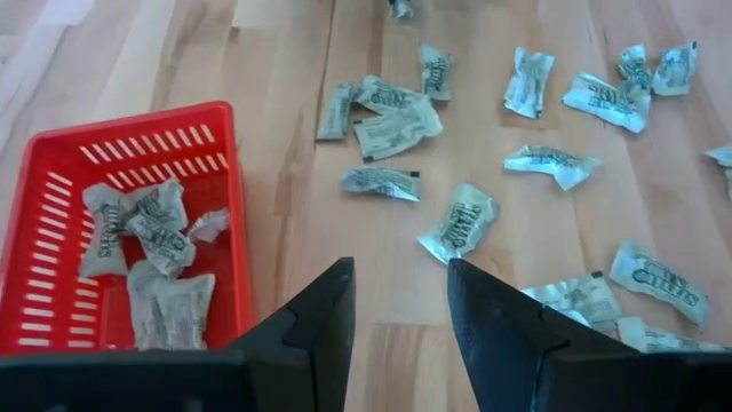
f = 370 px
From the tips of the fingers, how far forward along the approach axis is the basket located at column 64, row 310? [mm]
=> ~66 millimeters.
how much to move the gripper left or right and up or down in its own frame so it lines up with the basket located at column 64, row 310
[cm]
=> 17.1 centimeters left and 6.0 centimeters down.
